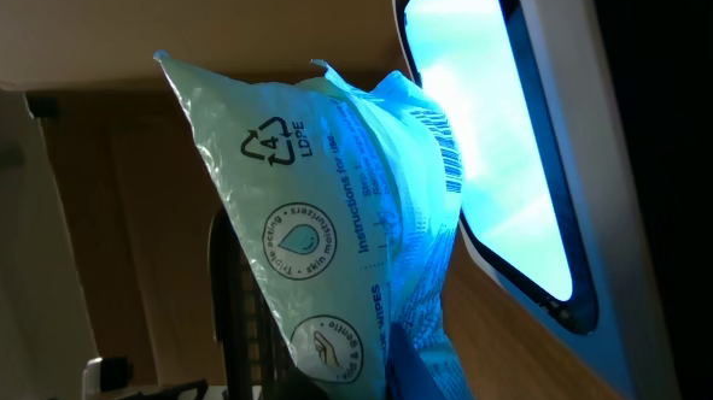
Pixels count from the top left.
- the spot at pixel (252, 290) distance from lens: 53 centimeters.
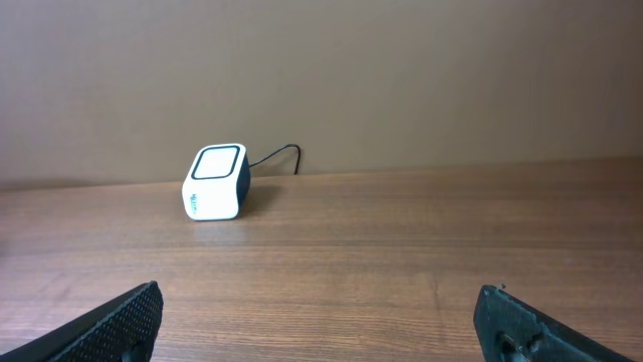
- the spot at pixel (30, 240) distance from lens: 52 centimeters.
